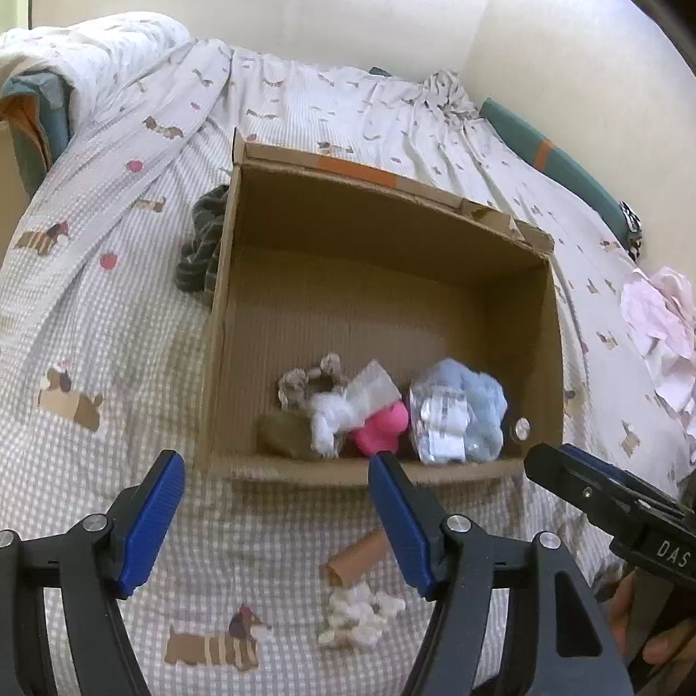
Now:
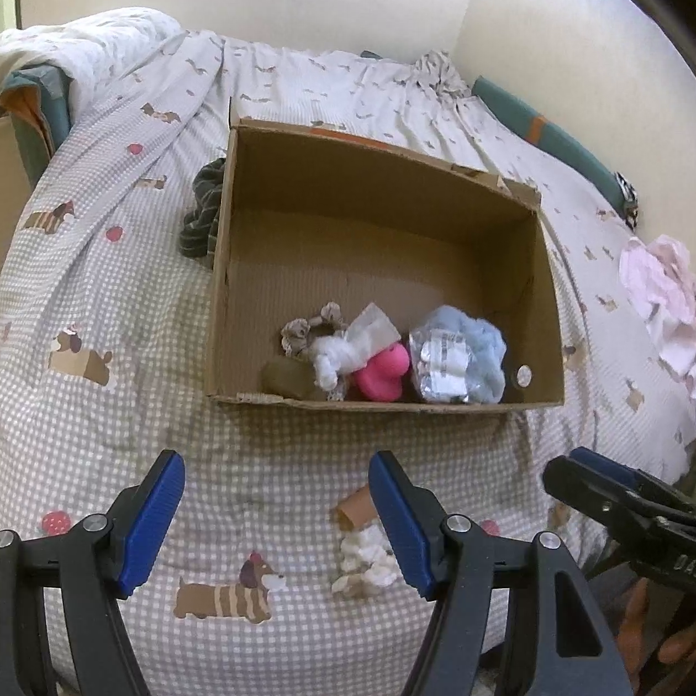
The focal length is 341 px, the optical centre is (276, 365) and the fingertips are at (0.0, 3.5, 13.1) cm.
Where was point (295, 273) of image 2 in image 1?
[296, 318]
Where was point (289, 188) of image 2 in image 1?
[293, 228]
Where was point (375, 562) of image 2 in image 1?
[362, 621]
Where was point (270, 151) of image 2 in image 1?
[275, 190]
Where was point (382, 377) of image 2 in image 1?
[380, 434]
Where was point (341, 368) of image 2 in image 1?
[339, 428]
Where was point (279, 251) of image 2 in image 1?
[280, 294]
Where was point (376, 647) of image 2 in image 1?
[360, 693]
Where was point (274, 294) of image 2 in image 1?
[273, 341]
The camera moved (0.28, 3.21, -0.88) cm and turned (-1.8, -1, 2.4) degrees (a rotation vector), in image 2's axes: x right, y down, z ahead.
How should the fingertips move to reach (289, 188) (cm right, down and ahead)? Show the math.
In image 1: (293, 228)
Lens distortion: too large to triangulate
Estimated depth ≈ 25.9 cm
Right of the camera ≈ 1.1 cm
Down from the camera ≈ -14.9 cm
Offset = (right, down, depth) − fingertips = (1.1, -14.9, 25.9) − (0.0, 3.5, 13.1) = (1.1, -18.4, 12.8) cm
If I closed now, would that point be between the fingertips? no
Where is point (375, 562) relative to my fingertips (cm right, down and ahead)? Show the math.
In image 1: (362, 621)
Lens distortion: too large to triangulate
Estimated depth ≈ 17.9 cm
Right of the camera ≈ 6.2 cm
Down from the camera ≈ 12.2 cm
Offset = (right, down, depth) − fingertips = (6.2, 12.2, 17.9) − (0.0, 3.5, 13.1) = (6.2, 8.7, 4.8) cm
If I closed now, would that point be between the fingertips? no
